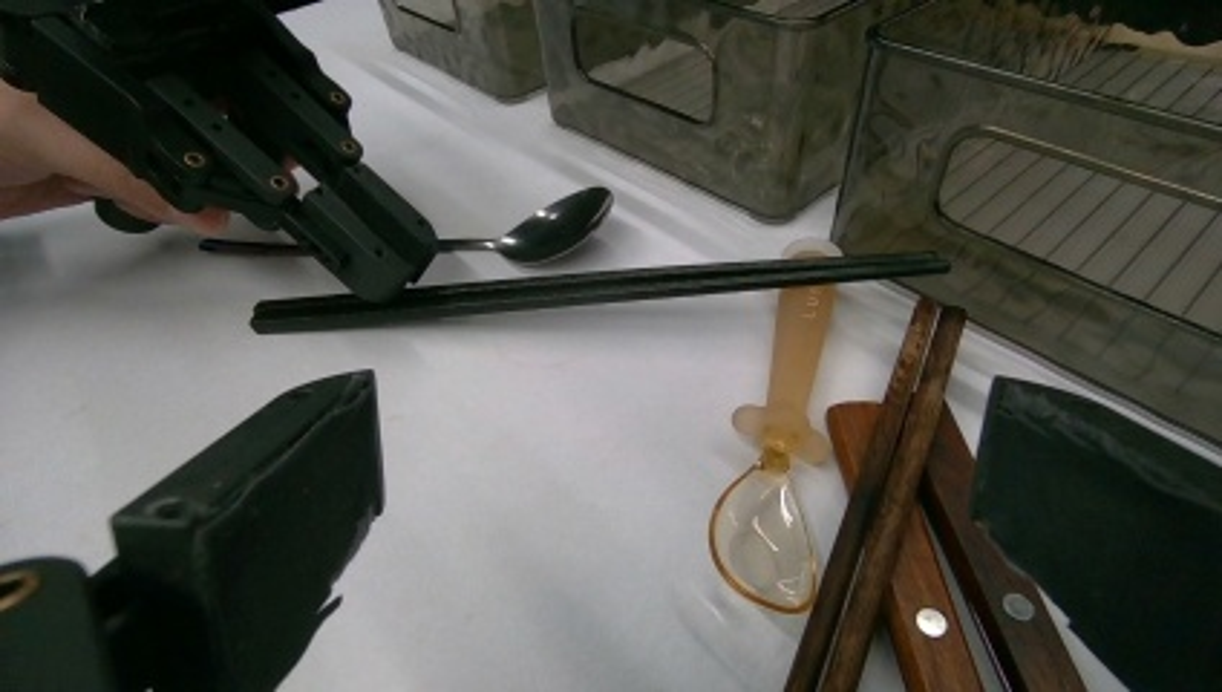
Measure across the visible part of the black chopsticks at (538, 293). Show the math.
Real size: about 23.7 cm
Edge pixels: (251, 319), (940, 258)
Size in the image = sqrt((940 - 251)^2 + (319 - 258)^2) = 692 px
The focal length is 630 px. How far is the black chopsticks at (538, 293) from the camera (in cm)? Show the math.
Distance from the camera = focal length * real size / size in the image = 630 * 23.7 / 692 = 21.6 cm
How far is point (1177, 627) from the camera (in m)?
0.061
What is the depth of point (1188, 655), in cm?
6.2
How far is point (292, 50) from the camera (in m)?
0.224
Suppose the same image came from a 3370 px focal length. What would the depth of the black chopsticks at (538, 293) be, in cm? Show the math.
Distance from the camera = focal length * real size / size in the image = 3370 * 23.7 / 692 = 115.4 cm
